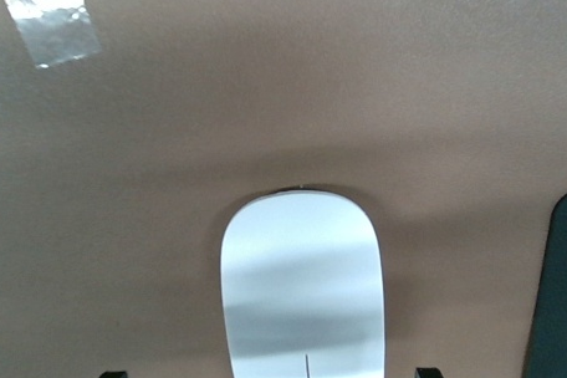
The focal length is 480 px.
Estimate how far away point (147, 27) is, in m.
0.16
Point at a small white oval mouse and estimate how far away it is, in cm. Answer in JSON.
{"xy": [302, 316], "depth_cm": 18.3}
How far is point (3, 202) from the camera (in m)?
0.18
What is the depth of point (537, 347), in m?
0.20
